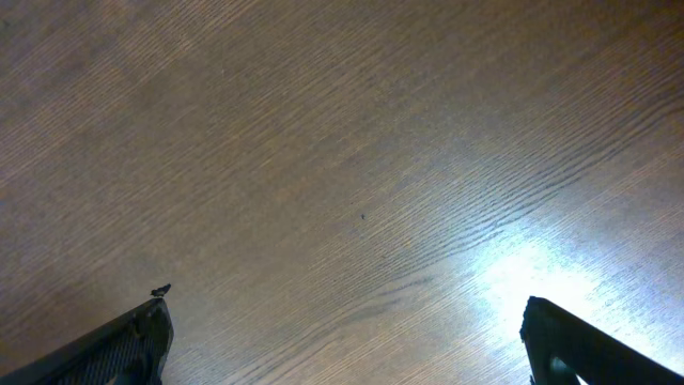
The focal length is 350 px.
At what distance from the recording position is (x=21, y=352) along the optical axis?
0.30 m

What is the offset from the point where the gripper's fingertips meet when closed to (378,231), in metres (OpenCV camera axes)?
(0.035, 0.000, 0.206)

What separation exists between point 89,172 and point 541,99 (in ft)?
1.24

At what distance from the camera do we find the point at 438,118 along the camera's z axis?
288 mm

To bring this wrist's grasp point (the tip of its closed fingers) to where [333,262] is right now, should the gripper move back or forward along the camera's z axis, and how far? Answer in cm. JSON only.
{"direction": "forward", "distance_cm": 20.8}

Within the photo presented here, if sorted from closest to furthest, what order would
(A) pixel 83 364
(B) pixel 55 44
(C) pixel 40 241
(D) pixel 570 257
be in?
(A) pixel 83 364 < (B) pixel 55 44 < (C) pixel 40 241 < (D) pixel 570 257

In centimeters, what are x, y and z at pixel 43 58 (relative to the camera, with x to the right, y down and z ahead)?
(-22.9, -10.3, 26.6)

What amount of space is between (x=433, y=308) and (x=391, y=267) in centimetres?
5.6

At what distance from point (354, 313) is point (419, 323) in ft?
0.20

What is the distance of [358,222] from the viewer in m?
0.30

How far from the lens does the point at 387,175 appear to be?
29.3cm

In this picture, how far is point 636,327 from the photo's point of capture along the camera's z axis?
0.33 meters

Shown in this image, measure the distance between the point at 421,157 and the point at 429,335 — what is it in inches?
6.43

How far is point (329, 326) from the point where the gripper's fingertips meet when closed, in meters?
0.23

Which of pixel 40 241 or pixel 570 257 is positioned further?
pixel 570 257

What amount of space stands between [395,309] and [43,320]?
1.008 ft

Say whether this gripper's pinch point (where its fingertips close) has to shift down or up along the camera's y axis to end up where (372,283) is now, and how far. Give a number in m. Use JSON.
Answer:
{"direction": "down", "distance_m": 0.047}

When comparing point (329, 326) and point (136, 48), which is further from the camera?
point (329, 326)

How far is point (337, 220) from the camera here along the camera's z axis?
0.974 ft

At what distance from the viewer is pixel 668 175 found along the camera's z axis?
1.005ft

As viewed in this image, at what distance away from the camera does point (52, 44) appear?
0.27 m

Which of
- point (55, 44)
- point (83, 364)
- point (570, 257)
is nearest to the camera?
point (83, 364)

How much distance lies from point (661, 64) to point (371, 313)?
1.071ft

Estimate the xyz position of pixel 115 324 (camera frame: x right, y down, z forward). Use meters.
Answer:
(-0.049, 0.029, 0.075)

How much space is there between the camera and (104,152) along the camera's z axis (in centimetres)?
27.8

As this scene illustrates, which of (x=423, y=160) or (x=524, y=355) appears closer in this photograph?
(x=423, y=160)

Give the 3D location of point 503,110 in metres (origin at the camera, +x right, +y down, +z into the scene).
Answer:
(0.139, -0.068, 0.290)
